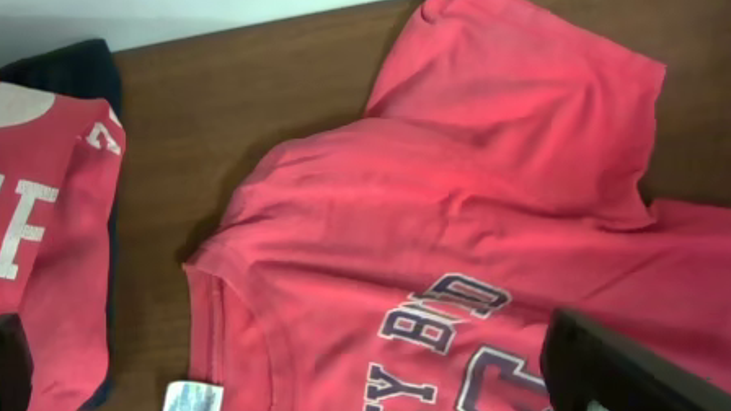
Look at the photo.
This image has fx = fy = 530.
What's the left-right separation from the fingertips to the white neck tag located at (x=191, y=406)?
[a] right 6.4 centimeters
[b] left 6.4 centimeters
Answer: b
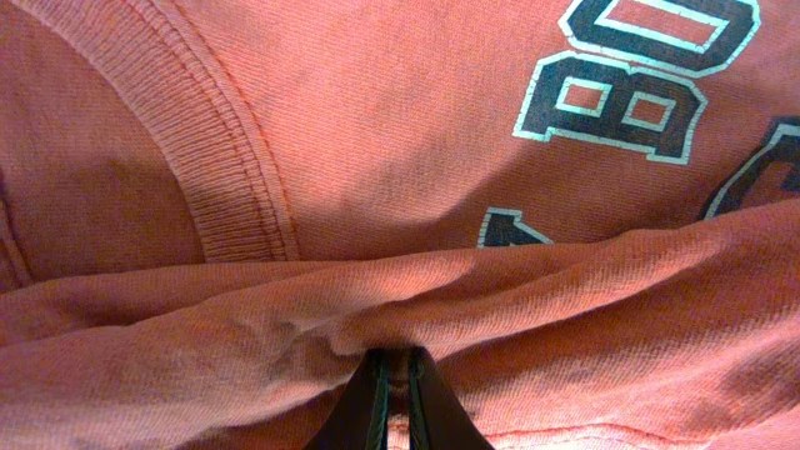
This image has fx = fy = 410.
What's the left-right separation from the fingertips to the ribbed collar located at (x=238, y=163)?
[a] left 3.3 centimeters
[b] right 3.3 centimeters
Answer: a
